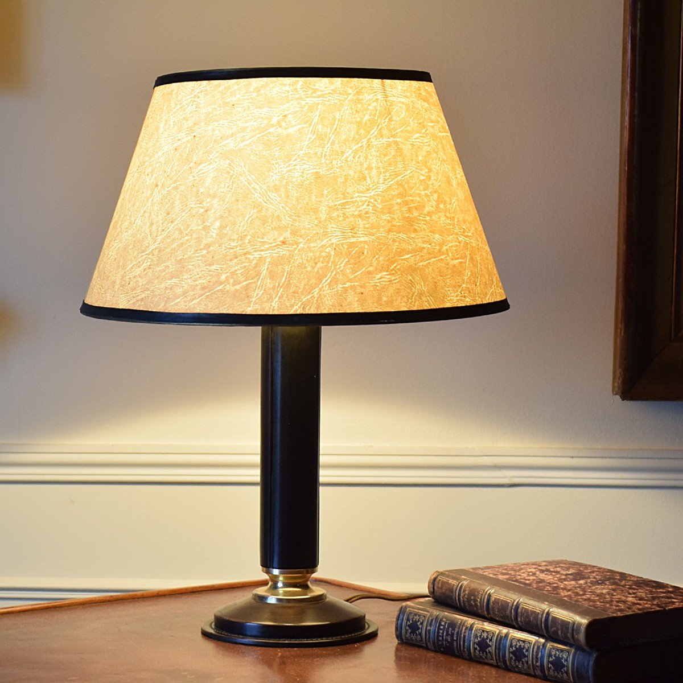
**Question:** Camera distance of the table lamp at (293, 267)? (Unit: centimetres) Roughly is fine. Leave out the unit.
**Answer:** 124

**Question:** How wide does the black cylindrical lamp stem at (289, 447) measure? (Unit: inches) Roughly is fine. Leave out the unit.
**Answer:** 2

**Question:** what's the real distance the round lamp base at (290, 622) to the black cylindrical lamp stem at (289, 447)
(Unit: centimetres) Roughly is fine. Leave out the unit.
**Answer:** 15

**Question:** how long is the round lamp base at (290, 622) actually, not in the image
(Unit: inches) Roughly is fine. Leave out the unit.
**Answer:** 6

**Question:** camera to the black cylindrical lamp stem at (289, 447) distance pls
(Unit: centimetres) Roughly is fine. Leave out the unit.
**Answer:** 138

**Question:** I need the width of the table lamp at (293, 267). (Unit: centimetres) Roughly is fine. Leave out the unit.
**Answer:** 32

